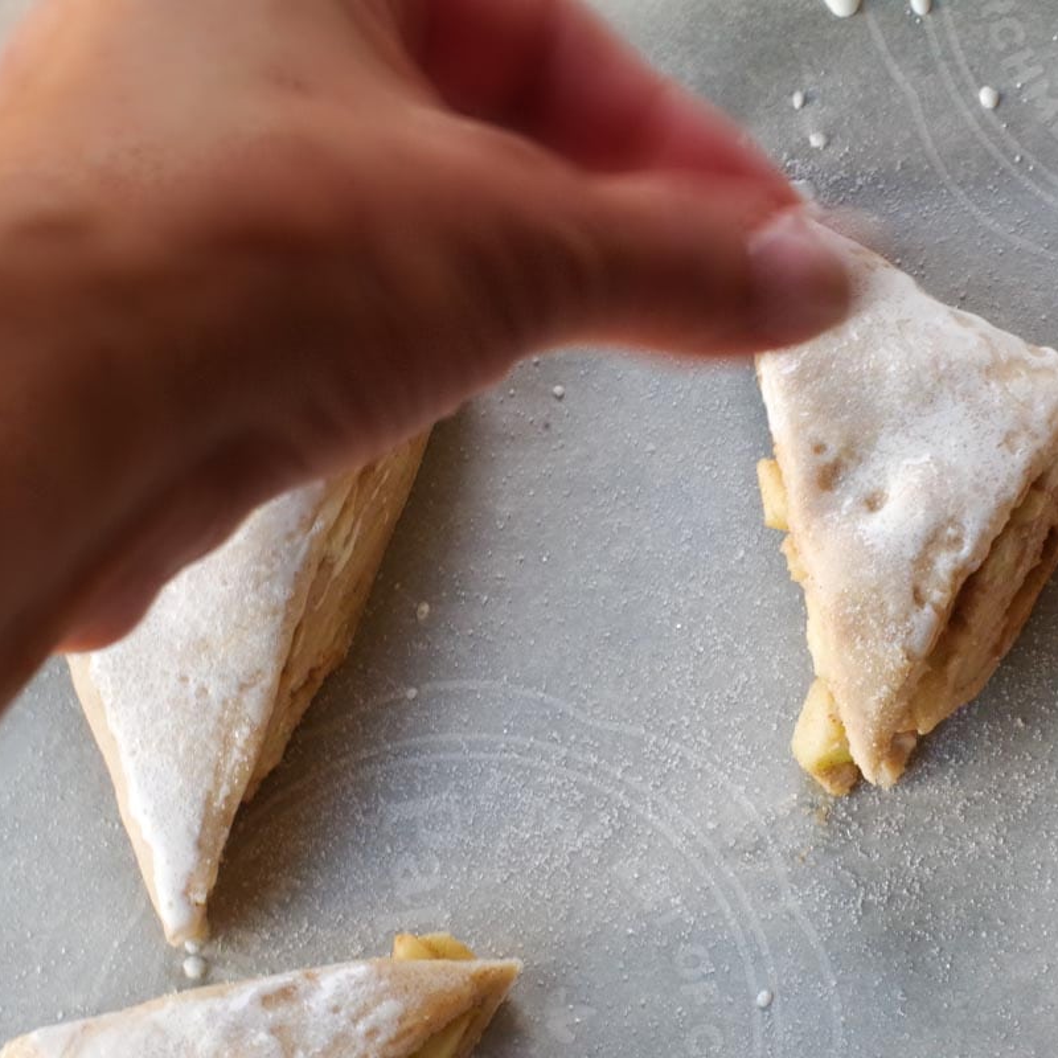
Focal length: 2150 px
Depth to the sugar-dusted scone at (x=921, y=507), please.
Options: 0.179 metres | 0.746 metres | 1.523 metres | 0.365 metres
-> 0.365 metres
